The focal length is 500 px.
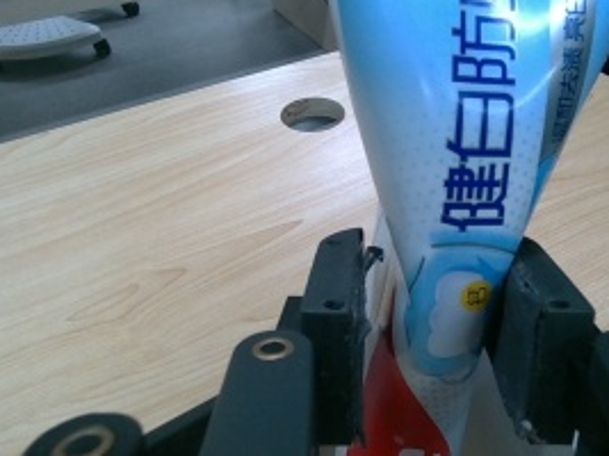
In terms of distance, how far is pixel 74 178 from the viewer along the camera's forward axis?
354 mm

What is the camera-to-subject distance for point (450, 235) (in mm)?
80

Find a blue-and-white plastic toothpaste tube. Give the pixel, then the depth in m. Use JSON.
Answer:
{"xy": [471, 140], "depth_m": 0.075}

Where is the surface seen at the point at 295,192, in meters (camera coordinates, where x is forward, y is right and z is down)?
(0.325, -0.005, -0.023)

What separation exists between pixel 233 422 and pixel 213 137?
1.108 feet

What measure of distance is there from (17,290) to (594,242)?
323 mm

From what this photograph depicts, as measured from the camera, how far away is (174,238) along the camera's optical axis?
0.305m

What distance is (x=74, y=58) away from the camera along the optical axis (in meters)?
1.873

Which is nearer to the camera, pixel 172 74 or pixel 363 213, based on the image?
pixel 363 213

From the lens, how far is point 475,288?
8.3 centimetres

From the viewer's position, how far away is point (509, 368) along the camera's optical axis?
0.081 meters

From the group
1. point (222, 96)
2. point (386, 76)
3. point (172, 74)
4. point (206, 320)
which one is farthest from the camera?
point (172, 74)

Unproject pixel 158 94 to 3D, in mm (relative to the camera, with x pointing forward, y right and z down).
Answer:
(1665, -457, -424)

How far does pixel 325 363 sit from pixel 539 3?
0.208 feet

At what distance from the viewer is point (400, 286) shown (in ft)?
0.286

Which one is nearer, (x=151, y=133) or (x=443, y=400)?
(x=443, y=400)

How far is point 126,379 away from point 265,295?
7.6 centimetres

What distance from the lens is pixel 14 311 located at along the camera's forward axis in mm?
275
